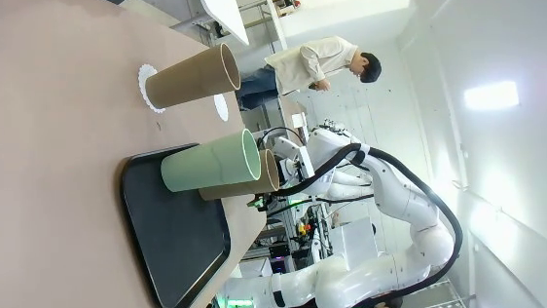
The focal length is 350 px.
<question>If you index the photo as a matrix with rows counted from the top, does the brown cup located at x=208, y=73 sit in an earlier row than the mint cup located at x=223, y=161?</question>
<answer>yes</answer>
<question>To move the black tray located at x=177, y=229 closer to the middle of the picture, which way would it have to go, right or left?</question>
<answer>right</answer>
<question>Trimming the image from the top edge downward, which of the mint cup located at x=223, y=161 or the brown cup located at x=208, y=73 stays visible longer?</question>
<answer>the mint cup</answer>
